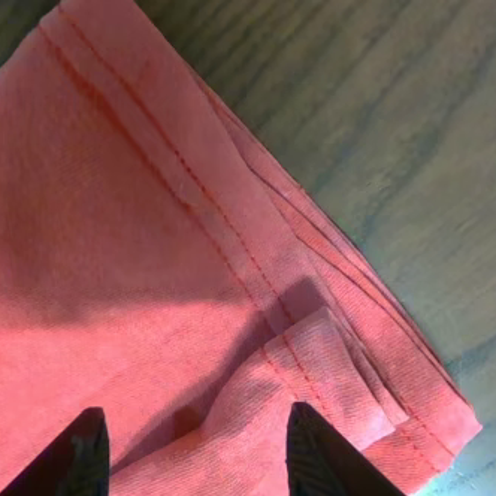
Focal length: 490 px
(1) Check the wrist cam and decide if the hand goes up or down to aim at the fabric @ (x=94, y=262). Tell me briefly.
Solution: Shift up.
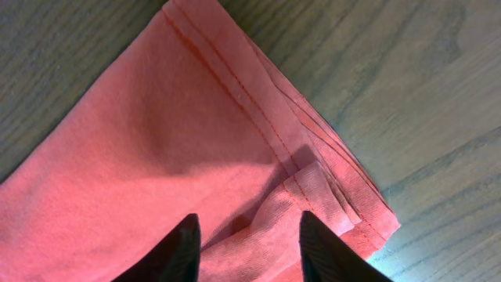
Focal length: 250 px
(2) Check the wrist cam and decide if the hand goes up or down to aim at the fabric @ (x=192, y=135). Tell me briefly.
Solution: Shift up.
